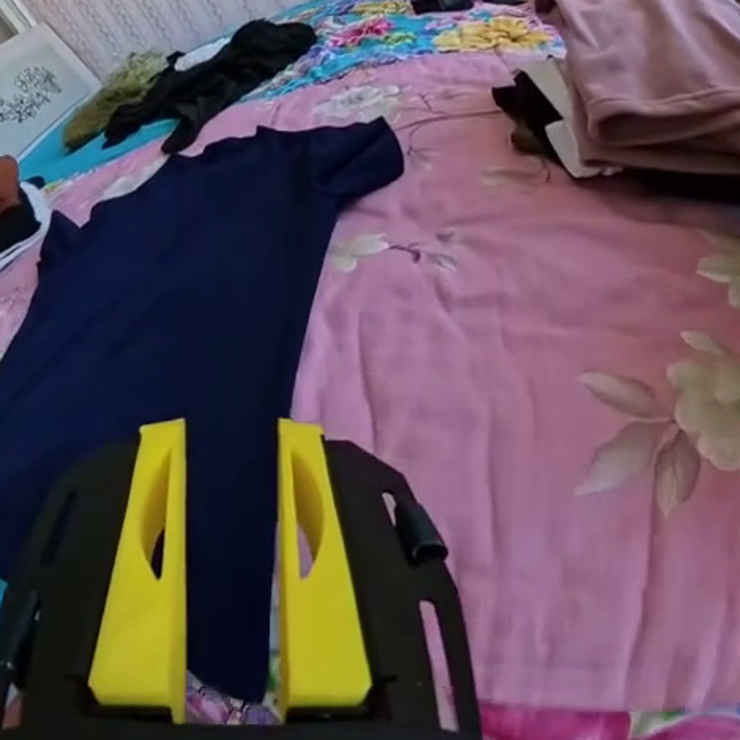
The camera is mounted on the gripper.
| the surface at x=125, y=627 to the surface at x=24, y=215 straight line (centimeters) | 85.6 |
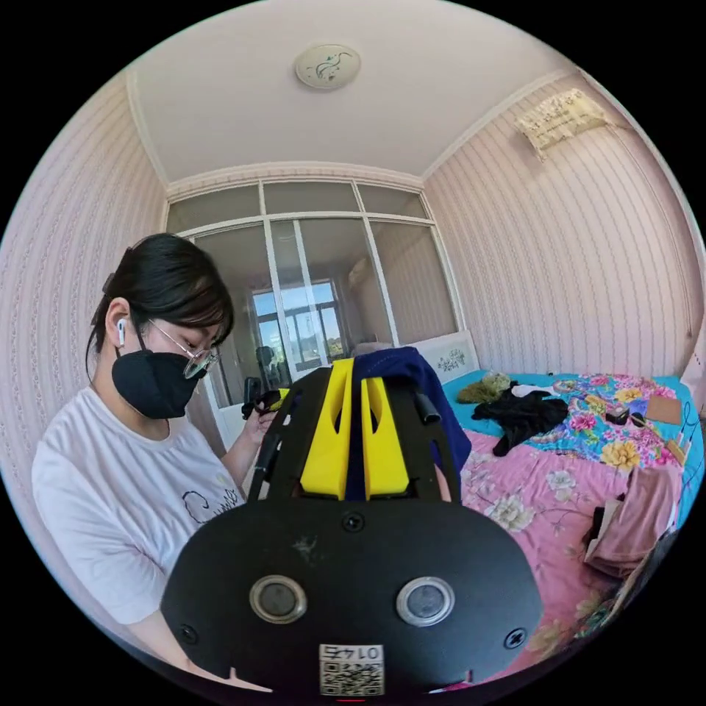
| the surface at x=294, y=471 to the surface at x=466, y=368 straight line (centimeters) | 224.9 |
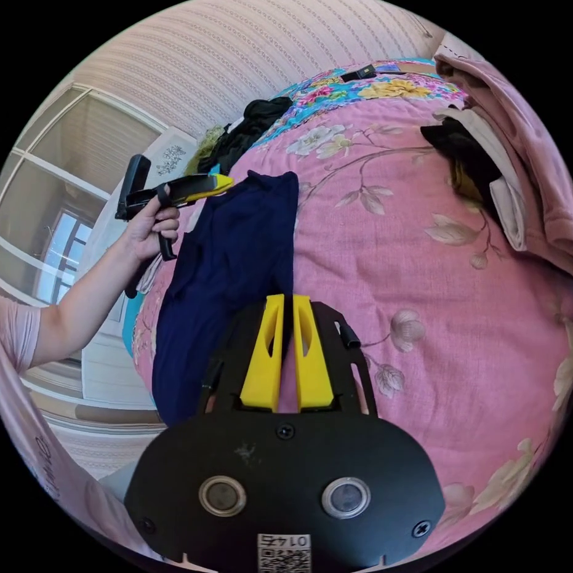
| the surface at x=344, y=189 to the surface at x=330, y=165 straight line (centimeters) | 6.3 |
